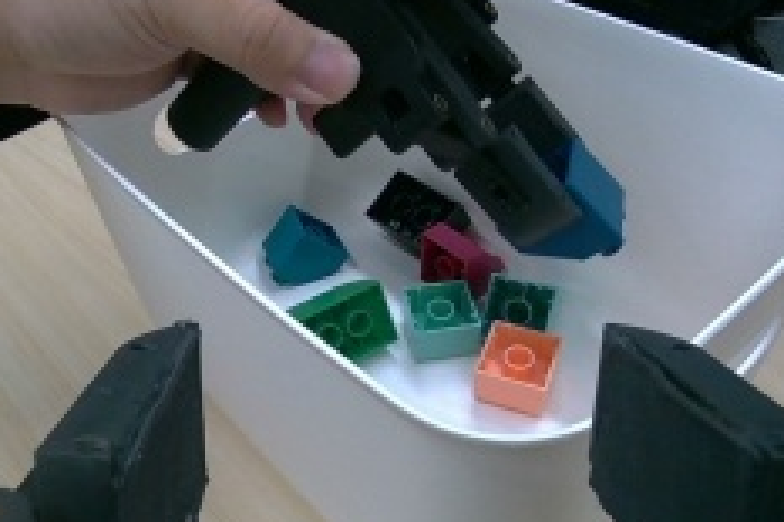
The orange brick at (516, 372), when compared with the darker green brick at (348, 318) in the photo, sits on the right.
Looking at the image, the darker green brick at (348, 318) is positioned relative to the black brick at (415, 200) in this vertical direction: down.
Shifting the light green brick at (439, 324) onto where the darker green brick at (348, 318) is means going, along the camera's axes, 4 centimetres to the left, 0 centimetres up and 0 centimetres back.
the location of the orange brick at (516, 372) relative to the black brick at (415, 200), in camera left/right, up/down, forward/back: 4 centimetres to the right, 9 centimetres down and 7 centimetres back
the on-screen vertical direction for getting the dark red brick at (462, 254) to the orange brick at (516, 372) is down
